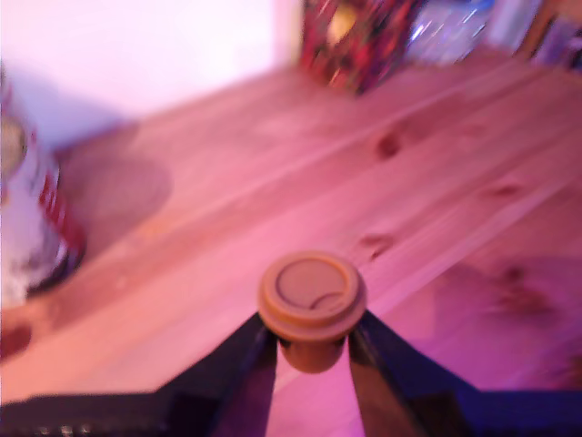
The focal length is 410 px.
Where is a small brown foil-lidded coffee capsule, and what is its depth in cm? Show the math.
Pixel: (312, 293)
Edges: (262, 282), (350, 331)
Size in pixels = √((350 - 262)² + (331 - 282)²) = 101 px
Physical size ≈ 2.5 cm
Distance = focal length × physical size / size in pixels = 410 × 2.5 / 101 = 10.1 cm
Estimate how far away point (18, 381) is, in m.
0.303
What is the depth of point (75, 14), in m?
0.400
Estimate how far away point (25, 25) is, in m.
0.380
